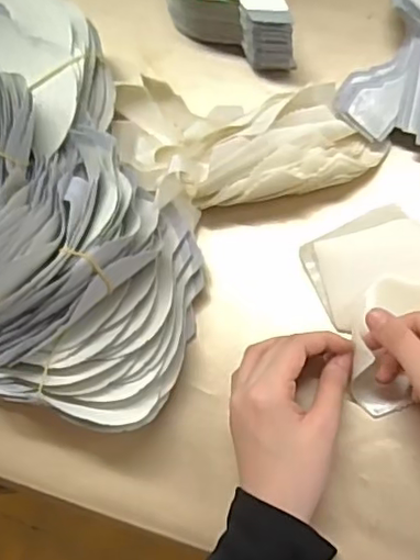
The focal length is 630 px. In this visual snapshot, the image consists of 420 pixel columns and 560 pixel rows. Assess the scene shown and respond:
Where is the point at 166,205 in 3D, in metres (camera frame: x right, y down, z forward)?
(-0.028, -0.049, 0.461)

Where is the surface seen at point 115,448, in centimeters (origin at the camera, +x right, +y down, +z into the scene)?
(-6.5, 11.9, 44.3)

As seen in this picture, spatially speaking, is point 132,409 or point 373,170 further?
point 373,170

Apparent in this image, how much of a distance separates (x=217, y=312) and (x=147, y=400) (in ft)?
0.28

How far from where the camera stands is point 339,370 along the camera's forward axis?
396mm

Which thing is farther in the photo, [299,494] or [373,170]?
[373,170]

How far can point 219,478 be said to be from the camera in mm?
416

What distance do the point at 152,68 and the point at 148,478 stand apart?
30.9 centimetres

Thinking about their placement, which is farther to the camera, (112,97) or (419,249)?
(112,97)

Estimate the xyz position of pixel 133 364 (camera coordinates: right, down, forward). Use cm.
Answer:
(-4.8, 5.6, 41.6)

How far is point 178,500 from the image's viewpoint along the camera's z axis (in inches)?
16.46

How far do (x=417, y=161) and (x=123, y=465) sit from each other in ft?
0.99

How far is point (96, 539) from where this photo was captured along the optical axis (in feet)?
3.65

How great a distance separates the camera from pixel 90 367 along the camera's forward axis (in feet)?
1.36

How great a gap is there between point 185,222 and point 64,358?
125mm

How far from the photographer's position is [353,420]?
1.347 feet

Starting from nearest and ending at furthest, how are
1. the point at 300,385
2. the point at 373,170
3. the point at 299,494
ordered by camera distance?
the point at 299,494, the point at 300,385, the point at 373,170

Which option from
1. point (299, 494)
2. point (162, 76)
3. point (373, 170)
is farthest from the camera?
point (162, 76)

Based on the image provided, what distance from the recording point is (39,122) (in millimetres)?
473

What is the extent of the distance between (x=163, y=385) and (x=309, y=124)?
0.20 metres

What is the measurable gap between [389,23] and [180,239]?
23.2cm

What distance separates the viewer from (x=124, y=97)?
0.50m

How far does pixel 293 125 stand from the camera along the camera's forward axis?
444 millimetres
